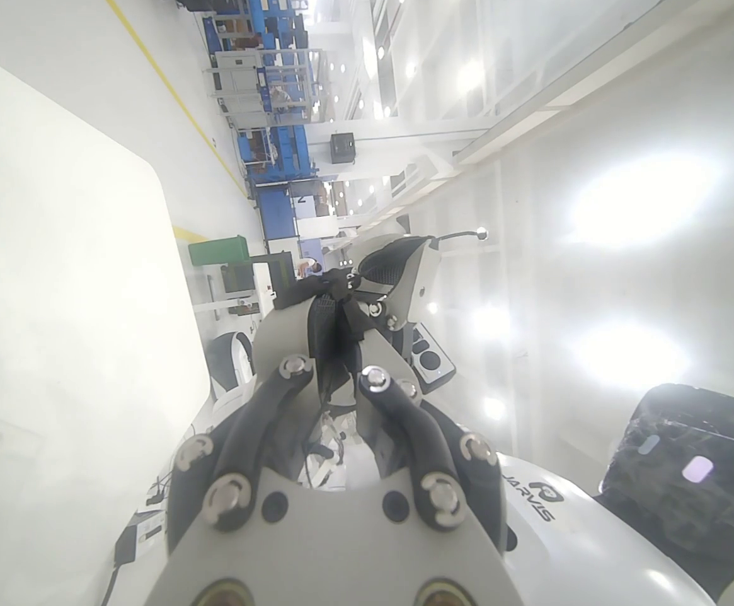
| closest between the surface at x=481, y=0 and the surface at x=571, y=260 | The surface at x=571, y=260 |
| range to the surface at x=263, y=531 | 0.06 meters |
| sensor-to-surface at x=209, y=205 distance | 3.08 meters |
| the surface at x=25, y=1 depth estimate | 1.02 meters |
| depth to the surface at x=515, y=250 | 4.15 meters |
| sensor-to-surface at x=531, y=398 distance | 4.38 meters |
| range the surface at x=209, y=205 to the surface at x=571, y=260 | 4.16 meters |
| line length the surface at x=25, y=1 to the surface at x=263, y=531 | 2.09 meters |
